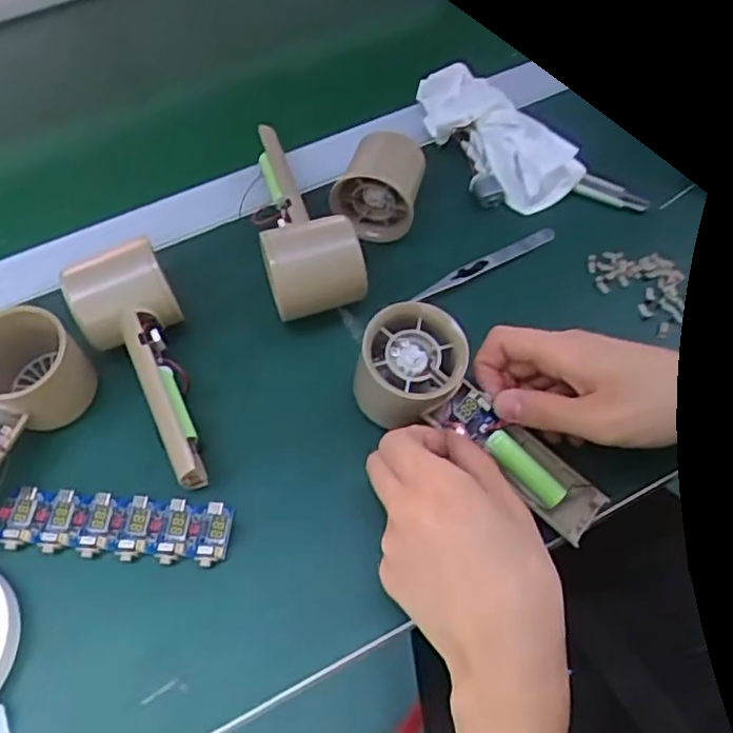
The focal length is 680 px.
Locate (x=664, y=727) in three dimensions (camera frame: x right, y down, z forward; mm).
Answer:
(172, 209, 392)

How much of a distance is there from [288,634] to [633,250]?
1.069 feet

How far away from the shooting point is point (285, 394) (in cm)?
42.2

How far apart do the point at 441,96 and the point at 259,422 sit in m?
0.290

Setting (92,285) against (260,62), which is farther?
(260,62)

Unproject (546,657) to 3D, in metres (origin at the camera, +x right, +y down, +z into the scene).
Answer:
(0.074, 0.120, 0.278)

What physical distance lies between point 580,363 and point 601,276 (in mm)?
115

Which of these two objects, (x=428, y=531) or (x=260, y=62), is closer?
(x=428, y=531)

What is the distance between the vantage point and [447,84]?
0.524 meters

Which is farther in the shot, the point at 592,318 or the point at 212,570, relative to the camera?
the point at 592,318

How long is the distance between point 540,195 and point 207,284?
23.9cm

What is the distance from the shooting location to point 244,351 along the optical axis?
16.93 inches

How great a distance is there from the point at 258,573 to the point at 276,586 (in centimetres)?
1.2

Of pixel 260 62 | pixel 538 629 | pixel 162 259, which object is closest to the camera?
pixel 538 629

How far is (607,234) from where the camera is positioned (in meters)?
0.463

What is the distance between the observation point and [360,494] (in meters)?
0.389

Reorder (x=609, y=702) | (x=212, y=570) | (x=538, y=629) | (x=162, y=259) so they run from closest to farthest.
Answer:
(x=538, y=629), (x=212, y=570), (x=609, y=702), (x=162, y=259)

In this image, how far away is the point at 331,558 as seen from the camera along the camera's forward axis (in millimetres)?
367

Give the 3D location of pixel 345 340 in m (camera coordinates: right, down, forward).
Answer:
(-0.013, -0.017, 0.435)

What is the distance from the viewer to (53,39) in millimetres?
720

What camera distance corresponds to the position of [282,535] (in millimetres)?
374

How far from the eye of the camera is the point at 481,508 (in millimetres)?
308

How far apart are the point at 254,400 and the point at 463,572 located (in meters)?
0.182
